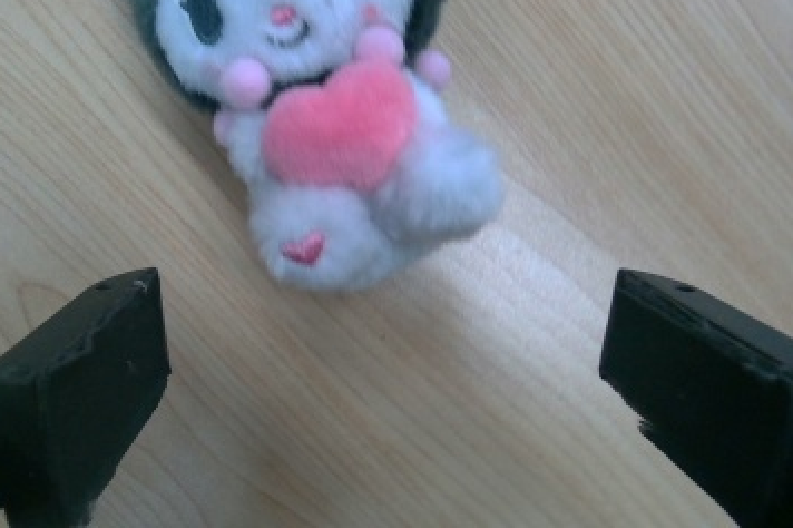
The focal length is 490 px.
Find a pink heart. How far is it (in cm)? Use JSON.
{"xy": [339, 128], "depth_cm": 9.2}
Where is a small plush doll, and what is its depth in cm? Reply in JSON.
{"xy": [312, 70], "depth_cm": 10.0}
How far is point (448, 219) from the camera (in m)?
0.09
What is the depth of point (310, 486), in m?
0.14
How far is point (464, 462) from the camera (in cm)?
14.3
